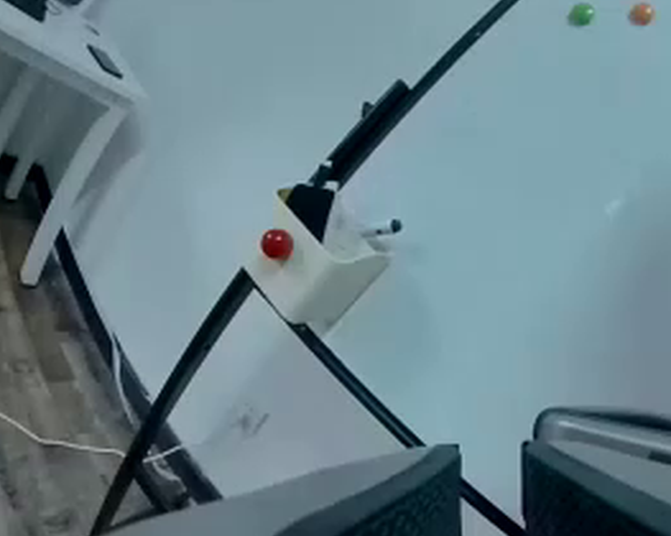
estimated 3D distance, the surface at (468, 3) to the surface at (279, 376) = 56 centimeters
deeper of the surface at (664, 149) and the surface at (279, 376) = the surface at (279, 376)
the surface at (207, 356) depth estimate = 59 centimeters
